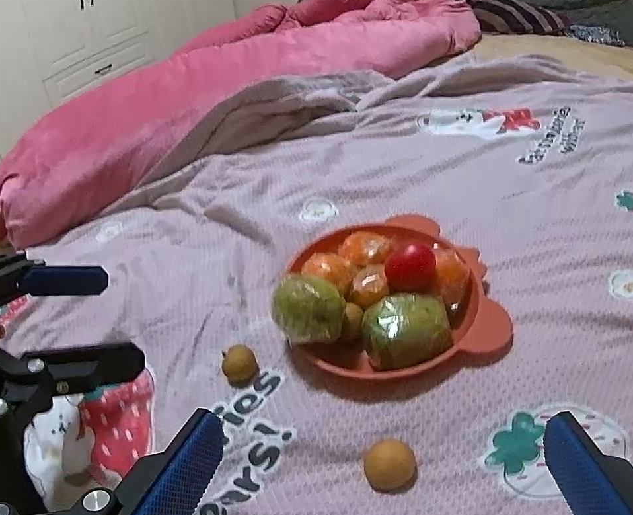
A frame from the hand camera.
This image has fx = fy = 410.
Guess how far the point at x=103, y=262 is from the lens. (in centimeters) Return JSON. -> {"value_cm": 39.1}
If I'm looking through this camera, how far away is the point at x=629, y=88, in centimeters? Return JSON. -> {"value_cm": 59.6}
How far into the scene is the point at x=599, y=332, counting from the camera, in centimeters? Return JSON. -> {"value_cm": 20.3}
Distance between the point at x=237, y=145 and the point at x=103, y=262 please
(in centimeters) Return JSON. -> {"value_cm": 22.8}
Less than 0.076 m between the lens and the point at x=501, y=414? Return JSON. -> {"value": false}
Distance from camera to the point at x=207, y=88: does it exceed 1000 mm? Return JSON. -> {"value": false}
